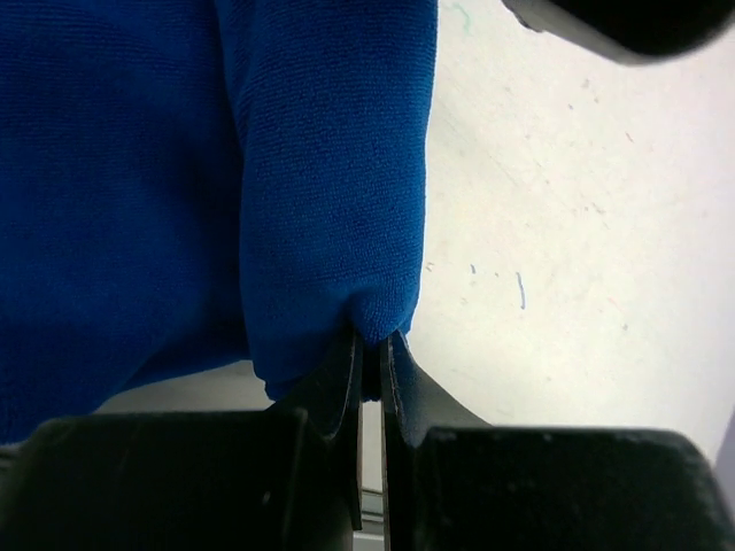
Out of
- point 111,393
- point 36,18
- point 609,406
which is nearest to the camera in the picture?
point 36,18

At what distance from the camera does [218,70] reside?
14.3 centimetres

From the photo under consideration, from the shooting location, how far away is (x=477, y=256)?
247mm

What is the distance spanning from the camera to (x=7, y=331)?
0.129 m

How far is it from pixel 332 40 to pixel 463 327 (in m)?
0.171

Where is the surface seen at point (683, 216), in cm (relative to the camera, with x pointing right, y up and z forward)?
(26.0, 5.6, 37.8)

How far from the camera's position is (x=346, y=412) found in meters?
0.080

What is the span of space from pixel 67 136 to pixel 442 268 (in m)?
0.166

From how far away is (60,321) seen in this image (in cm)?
13.4

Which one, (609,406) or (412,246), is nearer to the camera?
(412,246)

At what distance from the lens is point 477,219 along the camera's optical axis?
24.3 centimetres

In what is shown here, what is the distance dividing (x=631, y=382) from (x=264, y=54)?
377mm

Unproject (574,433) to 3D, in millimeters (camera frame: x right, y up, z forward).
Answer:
(15, -11, 33)

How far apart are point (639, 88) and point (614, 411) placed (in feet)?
0.805

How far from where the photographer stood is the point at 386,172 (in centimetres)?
12.4

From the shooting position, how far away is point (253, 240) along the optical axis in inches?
5.06

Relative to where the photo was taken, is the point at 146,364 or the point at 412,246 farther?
the point at 146,364

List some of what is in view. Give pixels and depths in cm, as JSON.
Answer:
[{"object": "blue towel", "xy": [138, 173], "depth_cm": 14.2}]
